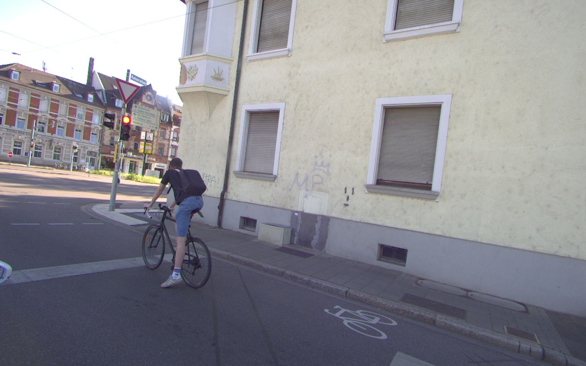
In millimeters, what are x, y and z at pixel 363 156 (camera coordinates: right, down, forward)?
(1590, -773, 6917)

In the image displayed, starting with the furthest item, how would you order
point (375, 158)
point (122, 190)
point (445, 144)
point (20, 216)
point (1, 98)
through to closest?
1. point (1, 98)
2. point (122, 190)
3. point (20, 216)
4. point (375, 158)
5. point (445, 144)

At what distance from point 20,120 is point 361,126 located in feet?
189

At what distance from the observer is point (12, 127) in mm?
44097

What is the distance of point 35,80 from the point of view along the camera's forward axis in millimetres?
47706

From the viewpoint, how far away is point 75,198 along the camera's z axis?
492 inches

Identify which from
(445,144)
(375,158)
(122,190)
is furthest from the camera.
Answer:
(122,190)

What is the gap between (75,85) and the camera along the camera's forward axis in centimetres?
5381

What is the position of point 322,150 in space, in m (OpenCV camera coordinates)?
(0.71, -0.97, 7.48)

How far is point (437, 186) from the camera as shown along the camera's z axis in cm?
609

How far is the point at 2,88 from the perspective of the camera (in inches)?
1689

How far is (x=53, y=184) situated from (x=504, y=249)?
69.1ft

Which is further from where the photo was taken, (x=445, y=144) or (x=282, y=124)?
(x=282, y=124)

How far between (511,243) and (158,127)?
35.8 feet

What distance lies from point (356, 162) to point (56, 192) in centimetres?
1366

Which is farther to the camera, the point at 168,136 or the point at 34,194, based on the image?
the point at 168,136

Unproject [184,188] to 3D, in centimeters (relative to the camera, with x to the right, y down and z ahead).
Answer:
(-155, -4, 422)

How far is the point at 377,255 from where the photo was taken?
6562 millimetres

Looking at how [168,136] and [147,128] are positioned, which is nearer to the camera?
[147,128]

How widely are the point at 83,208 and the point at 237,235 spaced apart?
6009 mm

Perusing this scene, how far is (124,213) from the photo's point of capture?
9845 mm

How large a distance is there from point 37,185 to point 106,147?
45809 mm

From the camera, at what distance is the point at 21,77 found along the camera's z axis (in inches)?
1805
